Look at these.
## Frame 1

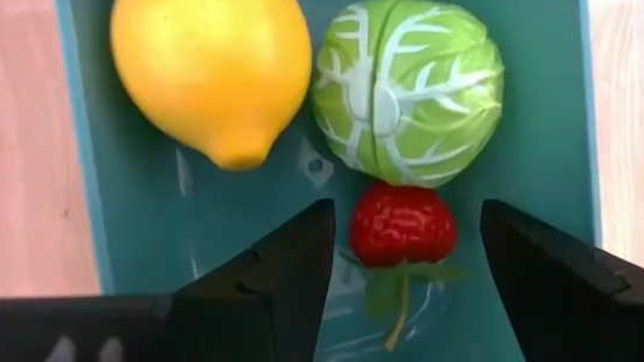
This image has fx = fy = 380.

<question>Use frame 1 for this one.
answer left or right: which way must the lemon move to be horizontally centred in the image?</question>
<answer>right</answer>
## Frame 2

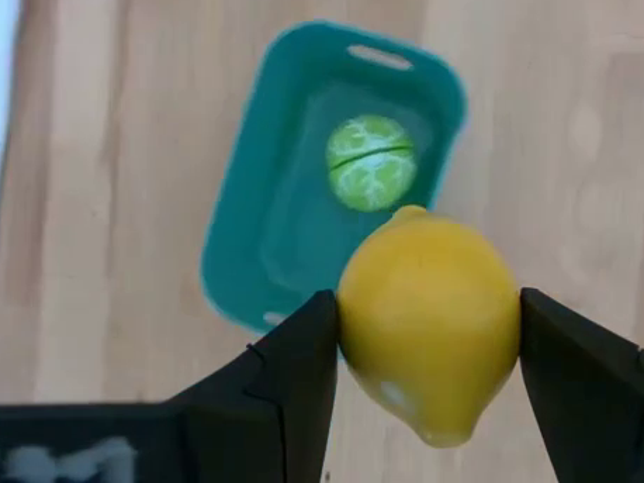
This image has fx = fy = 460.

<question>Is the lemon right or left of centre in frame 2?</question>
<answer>right</answer>
